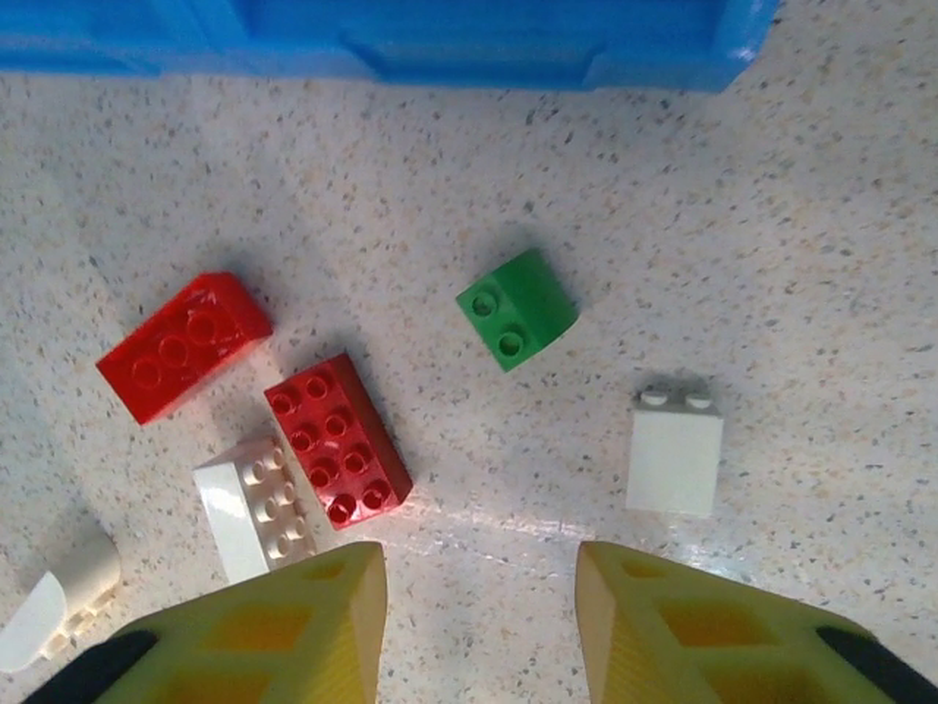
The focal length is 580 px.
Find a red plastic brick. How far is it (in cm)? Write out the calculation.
Location: (210, 326)
Edge pixels: (119, 395), (248, 294)
Size in pixels = sqrt((248 - 119)**2 + (395 - 294)**2) = 164 px
Physical size ~ 6.7 cm
Distance = focal length * physical size / size in pixels = 580 * 6.7 / 164 = 23.7 cm
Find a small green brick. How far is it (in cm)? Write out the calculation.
Location: (519, 308)
Edge pixels: (494, 271), (544, 347)
Size in pixels = sqrt((544 - 494)**2 + (347 - 271)**2) = 91 px
Physical size ~ 3.1 cm
Distance = focal length * physical size / size in pixels = 580 * 3.1 / 91 = 19.8 cm
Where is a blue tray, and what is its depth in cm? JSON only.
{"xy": [545, 44], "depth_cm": 15.7}
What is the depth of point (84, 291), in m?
0.25
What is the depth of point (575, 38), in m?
0.15
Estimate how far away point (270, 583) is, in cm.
7.5
